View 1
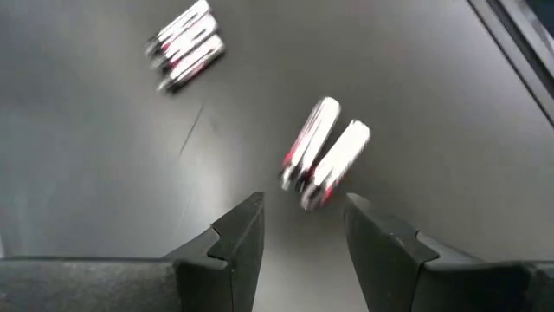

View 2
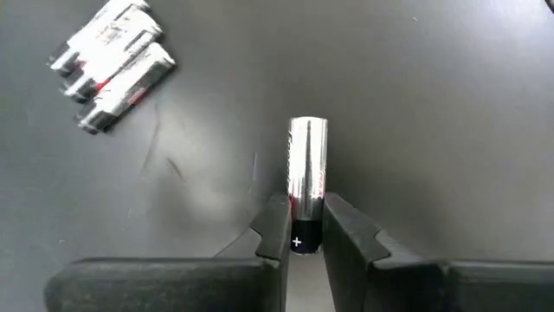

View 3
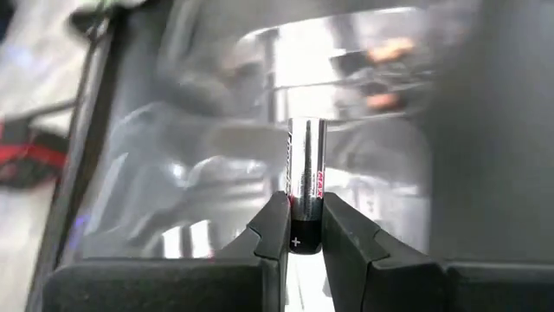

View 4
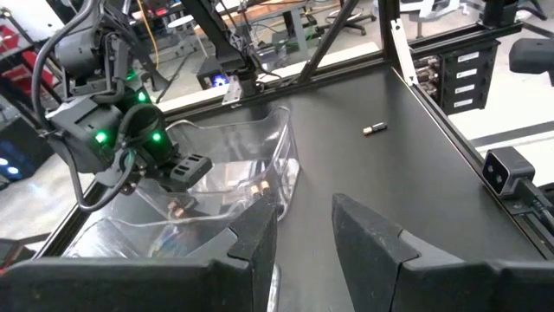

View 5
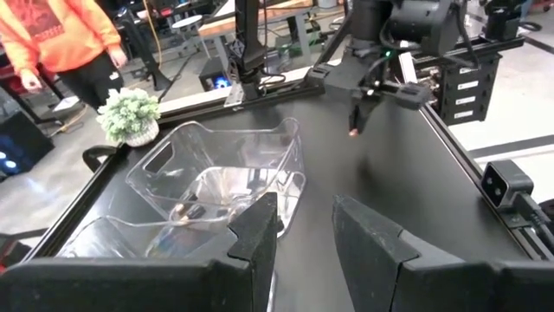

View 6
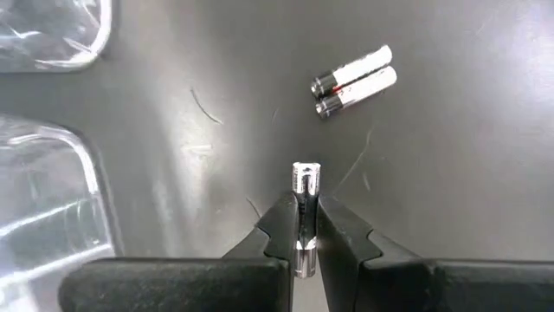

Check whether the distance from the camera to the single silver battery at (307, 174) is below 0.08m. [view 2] no
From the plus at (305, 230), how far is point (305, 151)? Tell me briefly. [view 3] Around 0.028m.
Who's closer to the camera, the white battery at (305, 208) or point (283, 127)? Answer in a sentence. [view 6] Pretty sure it's the white battery at (305, 208).
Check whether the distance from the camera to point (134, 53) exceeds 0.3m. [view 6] no
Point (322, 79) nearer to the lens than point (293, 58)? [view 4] yes
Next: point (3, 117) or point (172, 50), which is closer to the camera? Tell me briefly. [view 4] Closer: point (3, 117)
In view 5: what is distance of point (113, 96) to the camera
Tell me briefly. 0.750m.
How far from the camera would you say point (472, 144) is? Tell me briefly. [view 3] 0.268m from the camera.
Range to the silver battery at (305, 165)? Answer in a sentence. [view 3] I'd estimate 0.103m.
